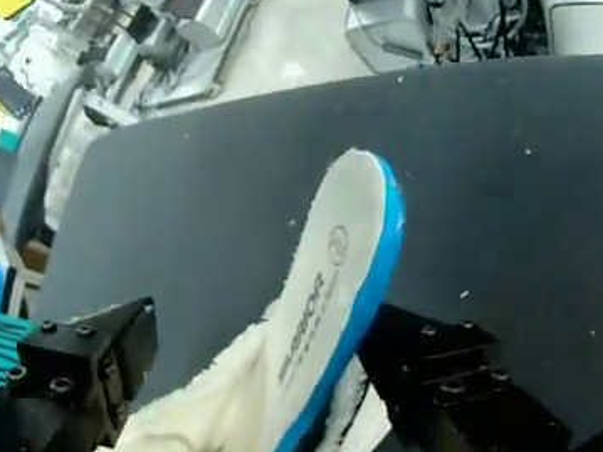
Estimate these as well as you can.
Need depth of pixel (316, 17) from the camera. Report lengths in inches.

Around 57.1 in

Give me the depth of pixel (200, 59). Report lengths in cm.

Around 180.3 cm

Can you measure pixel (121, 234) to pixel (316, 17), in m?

Around 1.482 m

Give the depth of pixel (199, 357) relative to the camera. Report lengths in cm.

Around 24.7 cm

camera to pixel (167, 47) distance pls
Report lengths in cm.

Around 191.5 cm

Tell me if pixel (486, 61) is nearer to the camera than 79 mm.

Nope

